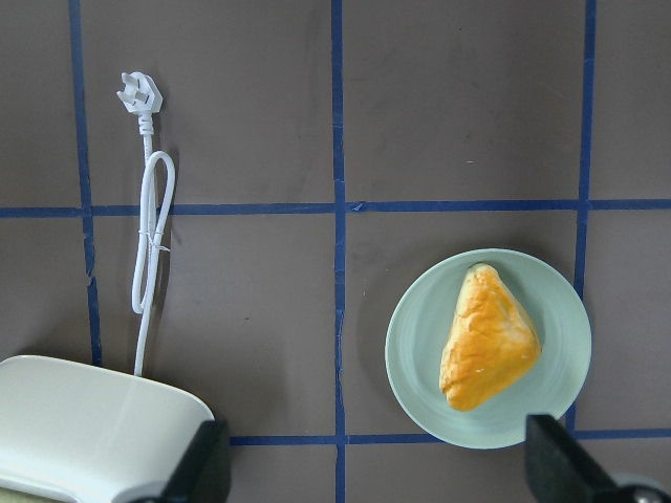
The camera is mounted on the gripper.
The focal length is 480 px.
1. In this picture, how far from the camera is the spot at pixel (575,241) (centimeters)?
Approx. 47.1 cm
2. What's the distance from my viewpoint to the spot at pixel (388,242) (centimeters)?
Approx. 47.1 cm
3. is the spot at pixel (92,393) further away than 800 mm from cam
No
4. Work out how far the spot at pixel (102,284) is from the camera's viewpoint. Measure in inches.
Approx. 18.8 in
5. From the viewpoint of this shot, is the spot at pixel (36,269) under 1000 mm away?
Yes
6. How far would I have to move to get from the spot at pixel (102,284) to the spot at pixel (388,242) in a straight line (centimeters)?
Approx. 28.5 cm
